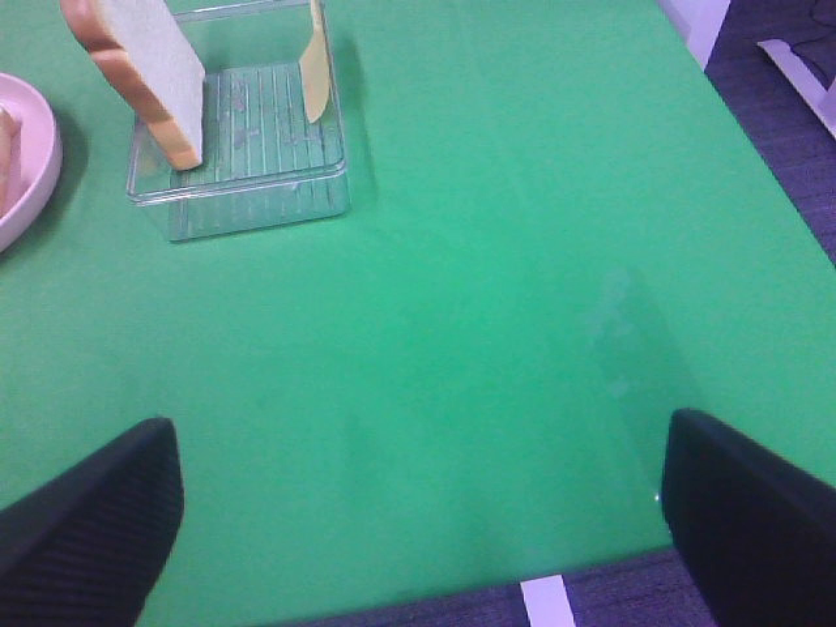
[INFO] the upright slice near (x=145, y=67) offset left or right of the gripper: left by 16.0 cm
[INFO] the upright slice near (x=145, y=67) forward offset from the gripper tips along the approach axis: 32.7 cm
